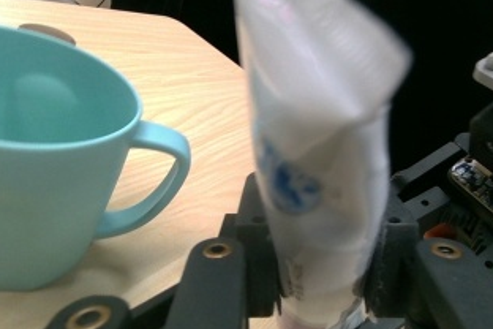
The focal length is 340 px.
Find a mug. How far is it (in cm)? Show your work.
Location: (46, 127)
Opposite edges: (67, 43), (67, 271)
Apparent span = 271 - 43 = 228 px
Real span ≈ 11.7 cm
Distance from the camera = focal length * real span / apparent span = 340 * 11.7 / 228 = 17.4 cm
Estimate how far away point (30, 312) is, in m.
0.165
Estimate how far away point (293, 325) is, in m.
0.092
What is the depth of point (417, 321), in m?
0.072
